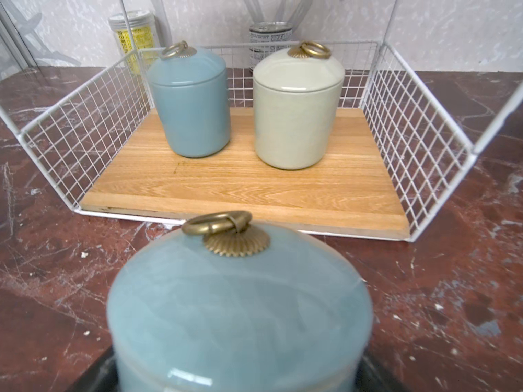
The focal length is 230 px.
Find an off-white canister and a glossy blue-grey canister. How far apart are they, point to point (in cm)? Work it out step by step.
Off-white canister: at (298, 78), depth ≈ 17.7 cm
Glossy blue-grey canister: at (188, 82), depth ≈ 19.9 cm
Difference across the image ≈ 8.9 cm
Depth difference = 19.9 - 17.7 = 2.2 cm
Straight-line distance = sqrt(difference across the image^2 + depth difference^2) = sqrt(8.9^2 + 2.2^2) = 9.2 cm
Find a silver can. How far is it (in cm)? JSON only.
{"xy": [266, 32], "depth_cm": 38.1}
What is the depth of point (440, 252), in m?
0.178
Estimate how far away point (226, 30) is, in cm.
45.3
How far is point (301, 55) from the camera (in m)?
0.183
